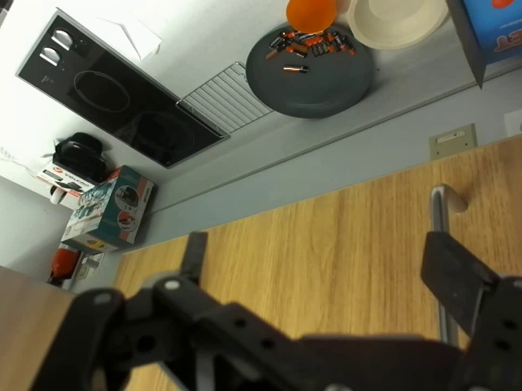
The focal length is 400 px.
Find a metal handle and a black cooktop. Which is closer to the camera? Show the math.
Metal handle: pixel (445, 200), depth ≈ 19.8 cm
Black cooktop: pixel (82, 74), depth ≈ 98.0 cm
Depths: 19.8 < 98.0
Closer to the camera: metal handle
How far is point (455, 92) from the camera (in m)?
0.703
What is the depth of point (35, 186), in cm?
162.3
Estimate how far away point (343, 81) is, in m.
0.834
